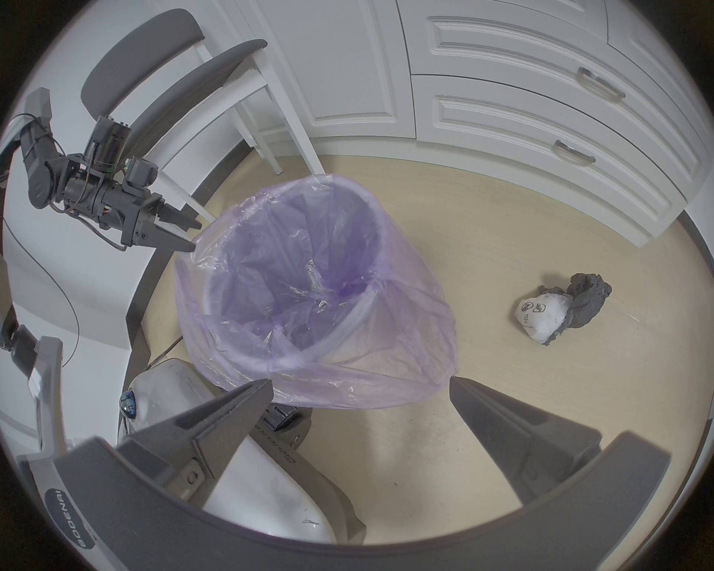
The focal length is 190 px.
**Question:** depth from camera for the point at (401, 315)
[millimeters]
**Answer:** That's 157mm.

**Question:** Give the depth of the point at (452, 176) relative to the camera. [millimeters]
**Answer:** Roughly 474mm from the viewpoint.

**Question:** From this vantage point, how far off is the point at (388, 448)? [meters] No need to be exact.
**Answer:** I'd say 0.28m.

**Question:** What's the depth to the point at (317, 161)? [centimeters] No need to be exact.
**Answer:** Maybe 42cm.

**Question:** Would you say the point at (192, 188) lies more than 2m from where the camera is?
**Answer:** no

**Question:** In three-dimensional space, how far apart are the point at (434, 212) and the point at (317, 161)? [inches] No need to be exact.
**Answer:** approx 12in

